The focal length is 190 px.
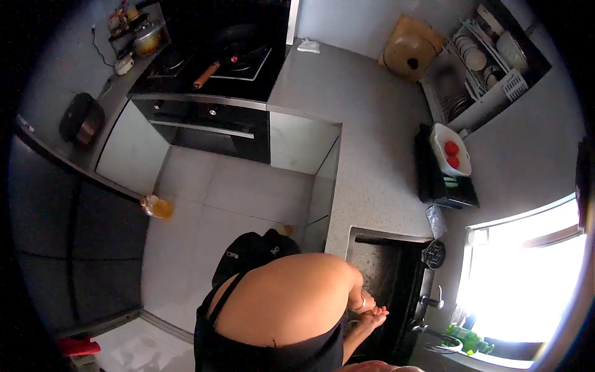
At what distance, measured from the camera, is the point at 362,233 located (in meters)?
0.630

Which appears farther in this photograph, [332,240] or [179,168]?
[179,168]

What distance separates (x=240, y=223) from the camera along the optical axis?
1363 millimetres

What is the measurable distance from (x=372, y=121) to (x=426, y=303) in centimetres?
81.7

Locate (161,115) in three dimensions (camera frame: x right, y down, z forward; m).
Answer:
(-0.731, -0.374, 0.763)

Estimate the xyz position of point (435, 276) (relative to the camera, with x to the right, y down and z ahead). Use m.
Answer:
(0.584, 0.386, 0.595)

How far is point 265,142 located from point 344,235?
0.689m

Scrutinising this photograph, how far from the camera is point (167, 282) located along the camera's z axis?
1011 mm

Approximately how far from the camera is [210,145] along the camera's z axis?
1250 millimetres

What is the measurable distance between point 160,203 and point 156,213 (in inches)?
3.32

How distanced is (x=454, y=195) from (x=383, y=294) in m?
0.557

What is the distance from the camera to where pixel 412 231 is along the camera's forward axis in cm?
64.7

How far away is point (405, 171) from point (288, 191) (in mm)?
914

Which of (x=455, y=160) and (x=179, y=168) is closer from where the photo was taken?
(x=455, y=160)

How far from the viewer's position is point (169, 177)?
126.1 centimetres

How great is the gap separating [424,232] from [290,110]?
74.3cm

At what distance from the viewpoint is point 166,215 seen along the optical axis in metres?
1.150

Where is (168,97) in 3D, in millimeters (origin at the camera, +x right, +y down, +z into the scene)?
(-620, -418, 674)

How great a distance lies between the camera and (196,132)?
3.926 ft

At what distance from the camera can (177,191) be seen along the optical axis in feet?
4.269

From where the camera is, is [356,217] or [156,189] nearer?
[356,217]
